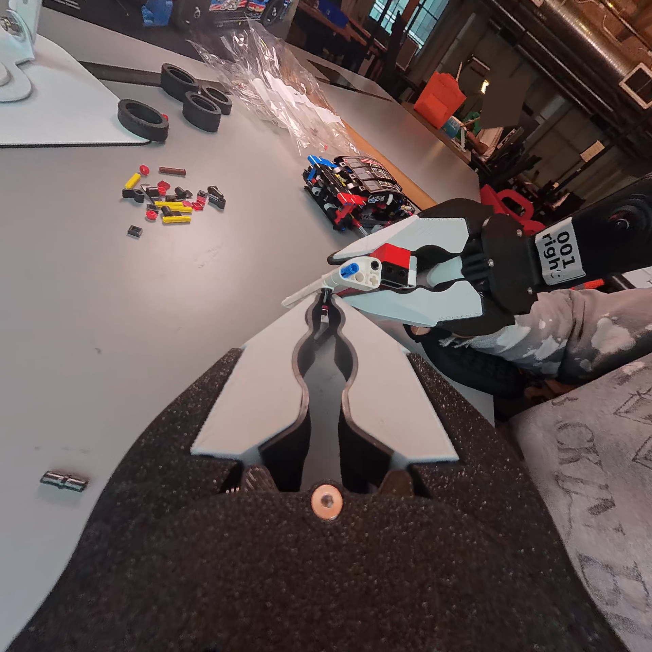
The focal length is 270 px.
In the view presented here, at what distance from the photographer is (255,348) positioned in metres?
0.097

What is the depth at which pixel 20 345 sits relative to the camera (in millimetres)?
140

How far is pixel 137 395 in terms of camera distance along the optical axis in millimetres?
154

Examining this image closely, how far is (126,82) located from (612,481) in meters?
0.600

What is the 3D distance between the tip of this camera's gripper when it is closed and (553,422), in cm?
26.1

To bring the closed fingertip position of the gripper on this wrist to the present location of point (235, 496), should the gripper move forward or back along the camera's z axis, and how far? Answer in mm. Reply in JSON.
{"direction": "back", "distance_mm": 100}

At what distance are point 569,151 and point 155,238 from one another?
691.7 centimetres

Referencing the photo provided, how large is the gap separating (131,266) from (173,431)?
176 mm

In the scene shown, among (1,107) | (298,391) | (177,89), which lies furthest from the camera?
(177,89)

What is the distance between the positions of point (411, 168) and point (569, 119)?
20.757ft

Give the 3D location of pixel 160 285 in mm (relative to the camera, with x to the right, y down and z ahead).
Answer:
(-120, -29, 199)

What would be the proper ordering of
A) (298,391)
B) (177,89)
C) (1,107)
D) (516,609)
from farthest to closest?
(177,89) → (1,107) → (298,391) → (516,609)

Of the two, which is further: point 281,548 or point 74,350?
point 74,350

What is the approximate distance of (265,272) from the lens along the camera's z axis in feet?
0.857

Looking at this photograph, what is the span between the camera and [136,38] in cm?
39.2

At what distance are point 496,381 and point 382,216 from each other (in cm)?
30.6

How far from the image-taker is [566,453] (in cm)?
22.5

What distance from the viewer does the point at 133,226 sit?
210 mm

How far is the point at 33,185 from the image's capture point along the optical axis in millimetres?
191

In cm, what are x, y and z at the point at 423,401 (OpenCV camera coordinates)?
(2.8, 2.1, 7.8)

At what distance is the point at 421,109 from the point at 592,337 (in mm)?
2716

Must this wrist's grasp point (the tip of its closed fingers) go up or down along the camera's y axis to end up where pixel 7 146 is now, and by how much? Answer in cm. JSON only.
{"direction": "up", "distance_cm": 11.5}

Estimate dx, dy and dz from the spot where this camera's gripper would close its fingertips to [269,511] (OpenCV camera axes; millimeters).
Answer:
(-10, 48, -102)

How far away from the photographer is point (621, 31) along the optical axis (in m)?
4.051

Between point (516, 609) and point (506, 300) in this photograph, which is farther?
point (506, 300)

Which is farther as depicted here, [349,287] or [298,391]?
[349,287]

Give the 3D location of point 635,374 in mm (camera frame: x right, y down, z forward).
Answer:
(278, 43, 245)
